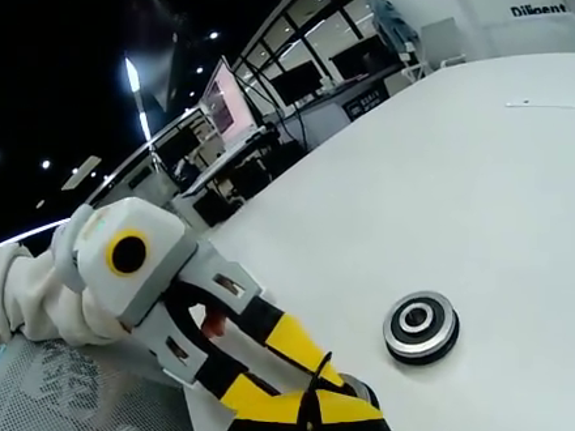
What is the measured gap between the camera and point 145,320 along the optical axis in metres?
0.157

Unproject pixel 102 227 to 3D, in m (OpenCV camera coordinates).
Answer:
(-0.106, 0.003, 0.133)

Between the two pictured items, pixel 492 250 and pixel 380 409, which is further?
pixel 492 250

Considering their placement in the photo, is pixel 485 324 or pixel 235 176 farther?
pixel 235 176

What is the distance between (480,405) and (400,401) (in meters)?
0.043

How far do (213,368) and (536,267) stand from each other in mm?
201

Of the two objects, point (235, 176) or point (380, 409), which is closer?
point (380, 409)

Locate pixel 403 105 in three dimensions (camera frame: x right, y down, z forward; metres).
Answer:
(0.282, -0.289, 0.620)

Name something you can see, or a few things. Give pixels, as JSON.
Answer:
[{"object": "ring", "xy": [360, 389]}]

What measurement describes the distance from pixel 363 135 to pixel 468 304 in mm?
487

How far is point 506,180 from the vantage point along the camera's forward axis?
0.192 m

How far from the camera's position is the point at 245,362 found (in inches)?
8.07

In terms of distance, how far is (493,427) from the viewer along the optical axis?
2.67 inches

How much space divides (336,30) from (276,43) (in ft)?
4.406

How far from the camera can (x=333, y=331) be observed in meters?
0.180

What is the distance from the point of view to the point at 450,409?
0.294 ft

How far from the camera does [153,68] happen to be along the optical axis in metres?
0.715

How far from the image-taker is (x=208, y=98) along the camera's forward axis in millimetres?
923
